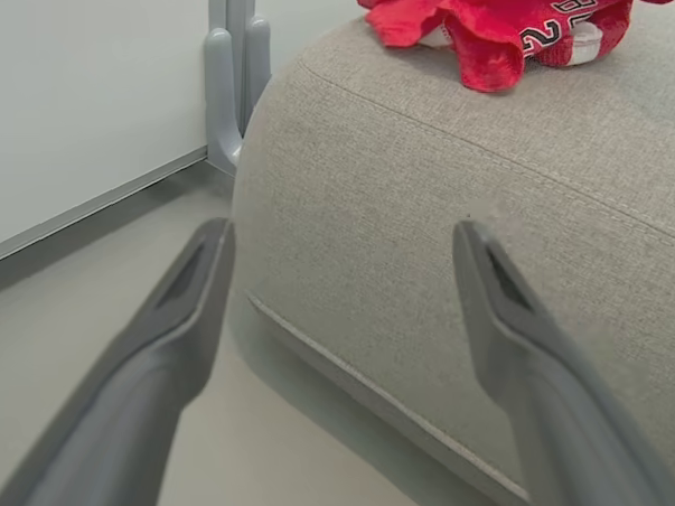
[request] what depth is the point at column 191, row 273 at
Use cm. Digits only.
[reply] 9.1
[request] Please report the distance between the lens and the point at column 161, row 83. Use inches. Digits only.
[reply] 24.3
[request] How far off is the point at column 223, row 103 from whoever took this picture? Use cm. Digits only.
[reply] 69.9
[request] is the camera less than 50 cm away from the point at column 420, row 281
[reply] yes
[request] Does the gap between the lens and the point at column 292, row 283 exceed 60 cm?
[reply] no
